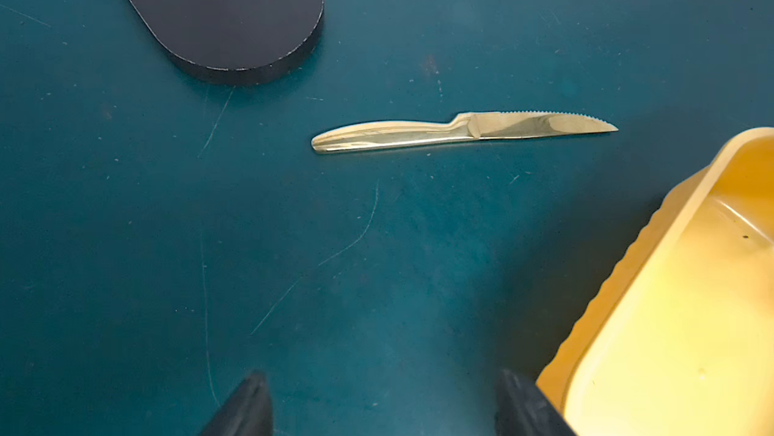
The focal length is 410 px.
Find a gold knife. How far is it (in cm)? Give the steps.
Pixel: (475, 126)
Opposite edges: (312, 138), (595, 118)
Size in pixels = √((595 - 312)² + (138 - 118)²) = 284 px
Actual size ≈ 20.4 cm
Distance = focal length · actual size / size in pixels = 410 · 20.4 / 284 = 29.5 cm
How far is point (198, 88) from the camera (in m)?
0.270
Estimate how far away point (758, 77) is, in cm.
33.9
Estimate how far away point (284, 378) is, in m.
0.215
